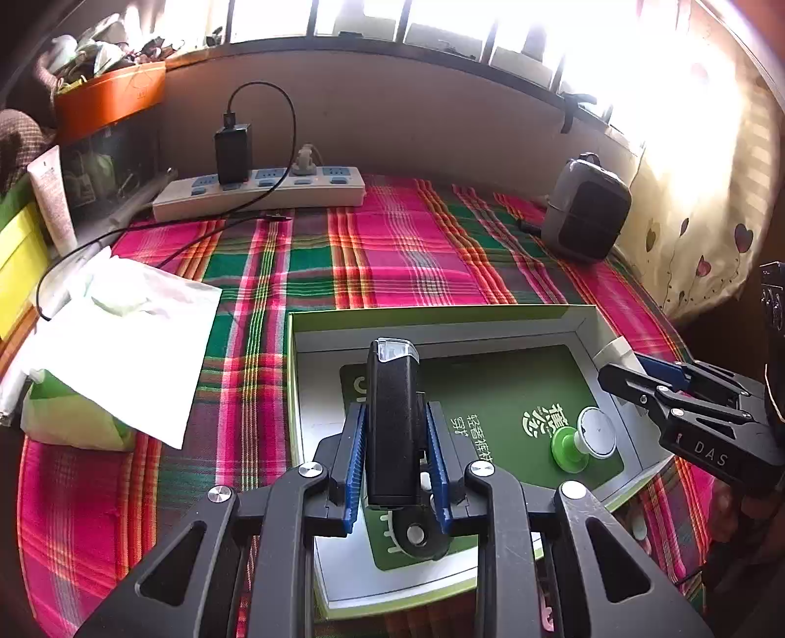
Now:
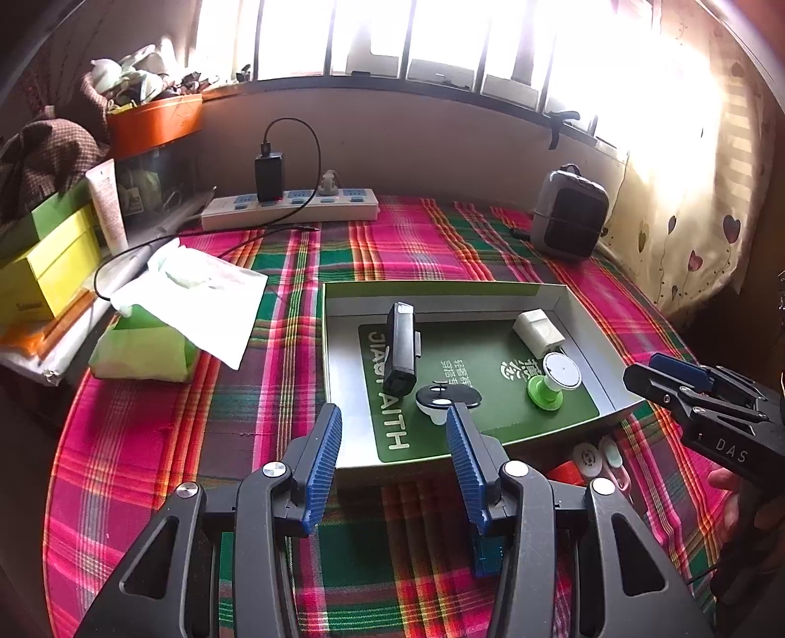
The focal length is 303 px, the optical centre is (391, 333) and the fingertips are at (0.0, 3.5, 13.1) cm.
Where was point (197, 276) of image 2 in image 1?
[132, 297]
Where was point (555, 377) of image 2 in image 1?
[588, 440]
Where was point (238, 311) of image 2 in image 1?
[182, 348]
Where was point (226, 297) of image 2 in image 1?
[168, 326]
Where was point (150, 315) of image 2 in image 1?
[61, 383]
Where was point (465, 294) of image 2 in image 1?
[477, 321]
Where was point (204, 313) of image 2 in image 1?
[140, 354]
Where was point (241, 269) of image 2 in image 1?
[188, 282]
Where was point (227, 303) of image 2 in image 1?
[169, 335]
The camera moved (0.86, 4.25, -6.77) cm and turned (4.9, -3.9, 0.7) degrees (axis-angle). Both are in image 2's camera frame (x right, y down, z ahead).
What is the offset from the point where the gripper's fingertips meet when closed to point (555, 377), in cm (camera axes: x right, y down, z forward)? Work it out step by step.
Match in image 1: (588, 440)
Lens distortion: too large to triangulate
Estimated depth ≈ 18.9 cm
Right of the camera ≈ 11.5 cm
Down from the camera ≈ 3.1 cm
From the fingertips = (right, down, depth) - fingertips = (11.5, 3.1, 18.9) - (0.0, 3.5, 13.1) = (11.5, -0.4, 5.8) cm
Between the fingers? no
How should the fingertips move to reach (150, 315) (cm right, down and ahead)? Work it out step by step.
Match in image 1: (61, 383)
Lens distortion: too large to triangulate
Estimated depth ≈ 14.9 cm
Right of the camera ≈ -15.6 cm
Down from the camera ≈ -1.1 cm
From the fingertips = (right, down, depth) - fingertips = (-15.6, -1.1, 14.9) - (0.0, 3.5, 13.1) = (-15.6, -4.6, 1.8) cm
Between the fingers? no
